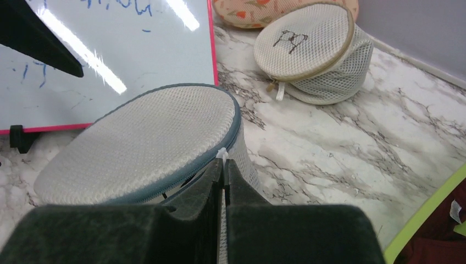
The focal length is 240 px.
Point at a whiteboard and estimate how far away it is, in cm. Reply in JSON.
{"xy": [139, 41], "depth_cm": 35.6}
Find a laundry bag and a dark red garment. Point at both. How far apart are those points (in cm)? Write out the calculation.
Laundry bag: pixel (312, 47), depth: about 34.6 cm
Dark red garment: pixel (436, 247), depth: about 23.7 cm
Offset in the image plane: about 25.6 cm
Depth offset = 34.6 - 23.7 = 10.9 cm
Total distance = sqrt(offset in the image plane^2 + depth offset^2) = sqrt(25.6^2 + 10.9^2) = 27.8 cm
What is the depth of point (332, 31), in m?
0.342
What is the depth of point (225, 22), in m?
0.513
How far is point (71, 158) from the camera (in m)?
0.176
